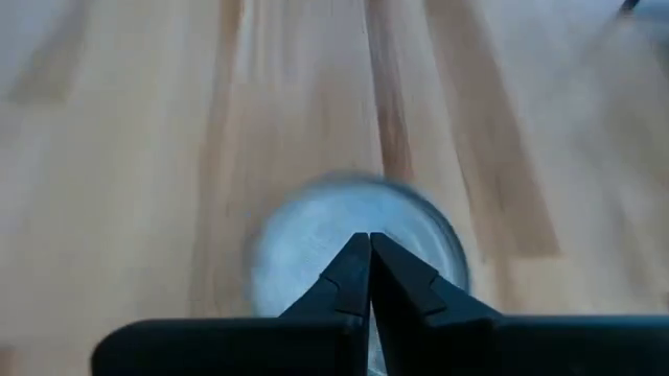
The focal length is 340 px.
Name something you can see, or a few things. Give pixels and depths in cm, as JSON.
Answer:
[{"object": "blurred silver lid", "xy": [304, 240], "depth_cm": 16.1}]

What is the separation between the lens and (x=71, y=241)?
156mm

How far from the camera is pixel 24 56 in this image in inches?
7.89

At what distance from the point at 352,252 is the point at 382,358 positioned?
76mm

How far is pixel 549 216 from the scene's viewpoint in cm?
17.5

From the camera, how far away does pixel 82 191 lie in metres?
0.17

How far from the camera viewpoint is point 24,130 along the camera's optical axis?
179mm

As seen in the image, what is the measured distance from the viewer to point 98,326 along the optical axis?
0.14 m

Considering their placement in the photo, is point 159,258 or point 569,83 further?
point 569,83

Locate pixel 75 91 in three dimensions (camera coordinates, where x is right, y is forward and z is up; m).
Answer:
(-0.152, 0.192, 0.056)

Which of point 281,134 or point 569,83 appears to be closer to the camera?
point 281,134

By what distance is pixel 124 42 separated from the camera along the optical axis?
210mm

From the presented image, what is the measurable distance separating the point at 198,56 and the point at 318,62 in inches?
2.92

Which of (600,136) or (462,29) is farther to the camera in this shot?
(462,29)

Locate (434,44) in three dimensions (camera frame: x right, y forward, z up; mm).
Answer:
(61, 224, 96)

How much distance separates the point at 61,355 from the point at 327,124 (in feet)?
0.52

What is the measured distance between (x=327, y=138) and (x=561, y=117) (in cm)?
14.3

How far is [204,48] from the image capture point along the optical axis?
0.21m
